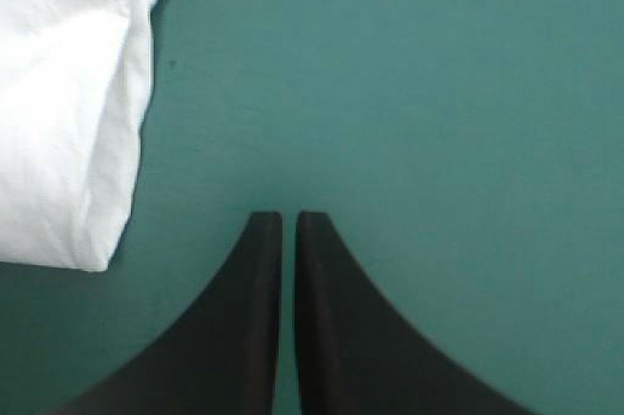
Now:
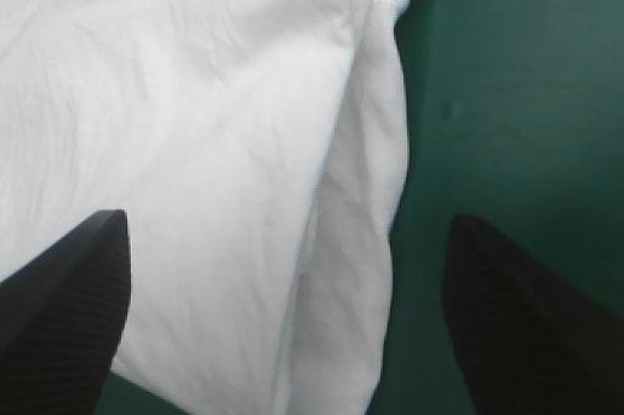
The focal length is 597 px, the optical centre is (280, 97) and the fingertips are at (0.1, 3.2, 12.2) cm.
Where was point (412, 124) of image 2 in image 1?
[154, 70]
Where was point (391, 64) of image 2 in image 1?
[146, 33]
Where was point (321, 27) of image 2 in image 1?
[111, 6]
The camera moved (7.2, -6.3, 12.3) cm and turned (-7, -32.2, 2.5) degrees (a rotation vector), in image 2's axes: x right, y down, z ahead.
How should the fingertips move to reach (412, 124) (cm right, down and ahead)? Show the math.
Same point in image 1: (154, 70)
Lens distortion: small
With the camera's turn undone = (154, 70) rotated by (7, 32.2, -2.5) degrees = (499, -11)
Shift in y = -11 - 124 = -135 px
Pixels from centre = -11 - 97 = -108 px
Depth = (focal length * move down - pixels from centre * move ahead) / shift = (597 * (-6.3) - (-108) * 12.3) / (-135) = (-3761.1 - (-1328.4)) / (-135) = -2432.7 / (-135) = 18.0 cm
Right of the camera = (x - centre x) * depth / focal length = (412 - 280) * 18.0 / 597 = 4.0 cm
Down from the camera = (y - centre y) * depth / focal length = (124 - 97) * 18.0 / 597 = 0.8 cm
From the fingertips = (right, down, depth) - fingertips = (4.0, 0.8, 18.0) - (0.1, 3.2, 12.2) = (3.9, -2.4, 5.8) cm
Between the fingers? no
